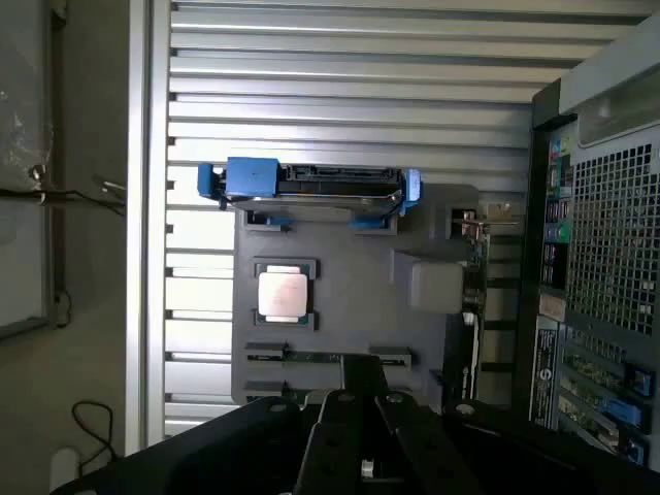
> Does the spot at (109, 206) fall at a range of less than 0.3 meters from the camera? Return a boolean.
False
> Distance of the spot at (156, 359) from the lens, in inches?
14.9 inches.
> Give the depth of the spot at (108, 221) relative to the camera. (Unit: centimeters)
121.3 centimeters.
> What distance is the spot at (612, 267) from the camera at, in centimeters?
26.3 centimeters.
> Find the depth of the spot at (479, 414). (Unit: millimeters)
101 millimeters.
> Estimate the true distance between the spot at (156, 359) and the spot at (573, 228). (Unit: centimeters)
37.5 centimeters.
